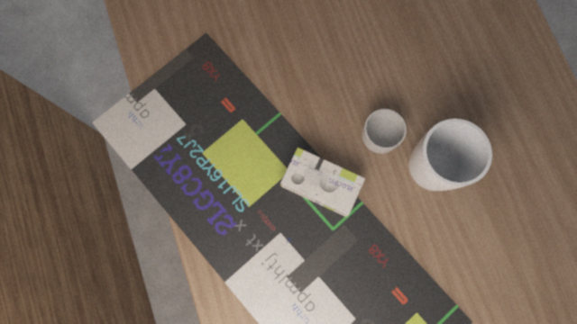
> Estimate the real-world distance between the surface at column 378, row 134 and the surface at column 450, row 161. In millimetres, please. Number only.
115
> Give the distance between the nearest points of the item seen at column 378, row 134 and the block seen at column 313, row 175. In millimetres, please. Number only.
51
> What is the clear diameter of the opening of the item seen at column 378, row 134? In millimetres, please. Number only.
56
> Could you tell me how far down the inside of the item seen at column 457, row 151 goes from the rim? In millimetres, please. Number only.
94
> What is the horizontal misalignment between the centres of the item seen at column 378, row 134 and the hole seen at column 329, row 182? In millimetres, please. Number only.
116
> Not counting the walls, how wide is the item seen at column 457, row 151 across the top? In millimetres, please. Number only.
81
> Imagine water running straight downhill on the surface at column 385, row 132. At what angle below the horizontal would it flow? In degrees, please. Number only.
0
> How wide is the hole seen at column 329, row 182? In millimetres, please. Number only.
28
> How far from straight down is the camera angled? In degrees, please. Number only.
11
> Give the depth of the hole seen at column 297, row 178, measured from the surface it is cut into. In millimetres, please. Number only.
11
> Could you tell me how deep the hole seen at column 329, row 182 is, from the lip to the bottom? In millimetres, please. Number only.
6
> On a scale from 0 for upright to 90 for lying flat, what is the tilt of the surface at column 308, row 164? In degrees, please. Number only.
90
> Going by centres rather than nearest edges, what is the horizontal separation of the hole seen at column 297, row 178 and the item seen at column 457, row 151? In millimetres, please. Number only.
208
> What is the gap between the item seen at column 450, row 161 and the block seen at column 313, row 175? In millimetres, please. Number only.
72
